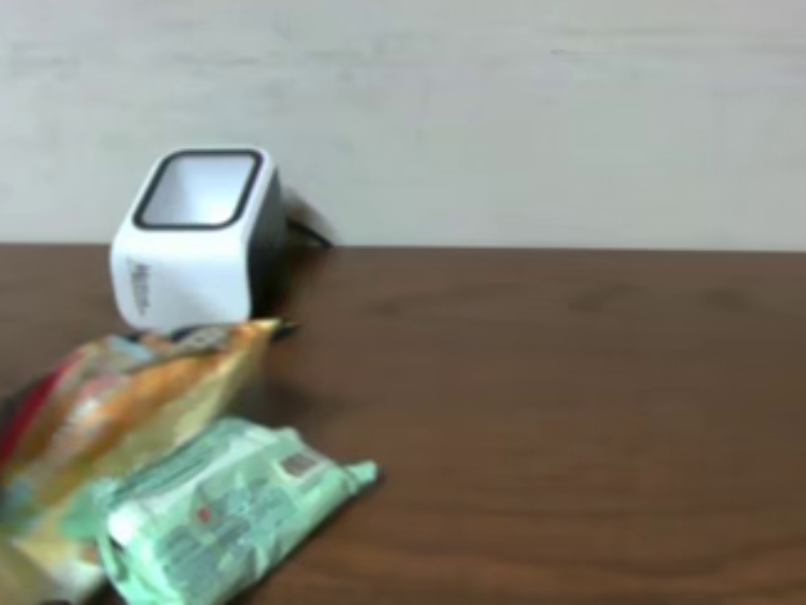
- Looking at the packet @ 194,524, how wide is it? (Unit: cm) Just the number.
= 6.2
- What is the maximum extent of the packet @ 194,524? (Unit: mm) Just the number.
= 98
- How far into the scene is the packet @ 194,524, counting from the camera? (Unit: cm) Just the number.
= 30.6
